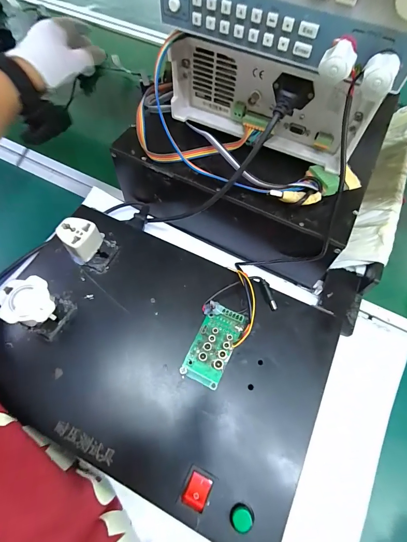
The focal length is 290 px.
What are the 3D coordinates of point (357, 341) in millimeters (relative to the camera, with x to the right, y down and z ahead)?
(193, 88, 364)

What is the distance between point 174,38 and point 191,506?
0.417 meters

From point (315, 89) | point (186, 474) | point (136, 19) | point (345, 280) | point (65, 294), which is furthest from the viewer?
point (136, 19)

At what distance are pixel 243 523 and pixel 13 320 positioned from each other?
262 millimetres

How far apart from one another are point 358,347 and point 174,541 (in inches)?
11.25

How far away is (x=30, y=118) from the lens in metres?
0.382

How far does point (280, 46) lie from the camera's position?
22.9 cm

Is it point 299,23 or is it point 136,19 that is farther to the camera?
point 136,19

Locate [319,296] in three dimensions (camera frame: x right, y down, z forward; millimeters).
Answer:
(153, 34, 381)

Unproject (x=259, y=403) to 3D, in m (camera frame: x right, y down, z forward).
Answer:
(0.053, 0.127, 0.277)

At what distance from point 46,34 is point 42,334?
373 millimetres

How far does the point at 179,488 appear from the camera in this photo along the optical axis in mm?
243

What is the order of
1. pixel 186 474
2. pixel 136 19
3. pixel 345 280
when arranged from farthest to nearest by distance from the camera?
pixel 136 19 > pixel 345 280 > pixel 186 474

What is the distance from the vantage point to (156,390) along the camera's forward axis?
0.936ft

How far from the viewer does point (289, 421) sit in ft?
0.876

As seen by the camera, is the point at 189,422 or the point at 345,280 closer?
the point at 189,422

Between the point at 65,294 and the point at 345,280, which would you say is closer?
the point at 65,294

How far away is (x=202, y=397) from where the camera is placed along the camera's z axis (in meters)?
0.281

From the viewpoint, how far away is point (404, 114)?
49.7cm

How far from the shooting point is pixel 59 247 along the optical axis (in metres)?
0.344

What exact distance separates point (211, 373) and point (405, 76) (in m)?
0.290

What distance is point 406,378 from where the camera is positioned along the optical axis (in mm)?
342

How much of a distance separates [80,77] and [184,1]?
19.04 inches
